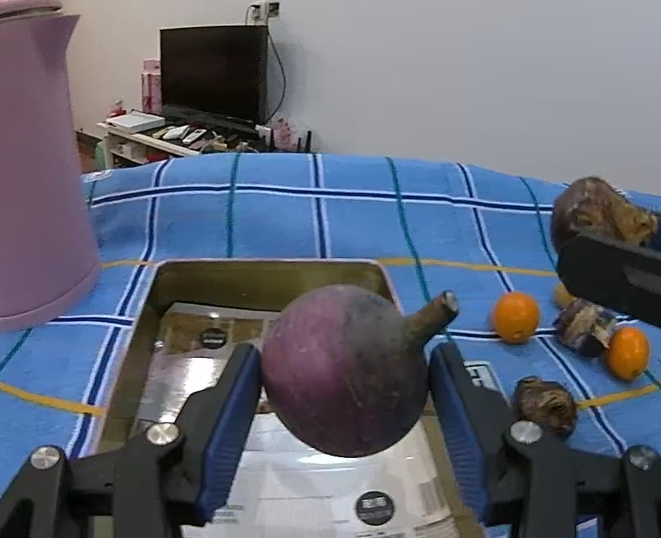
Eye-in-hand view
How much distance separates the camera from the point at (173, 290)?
0.264 m
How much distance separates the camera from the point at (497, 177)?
0.413 m
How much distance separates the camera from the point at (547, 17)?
0.997 m
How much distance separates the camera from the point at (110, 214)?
0.358 m
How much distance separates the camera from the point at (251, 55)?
1.556 m
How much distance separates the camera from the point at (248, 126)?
1.691 m
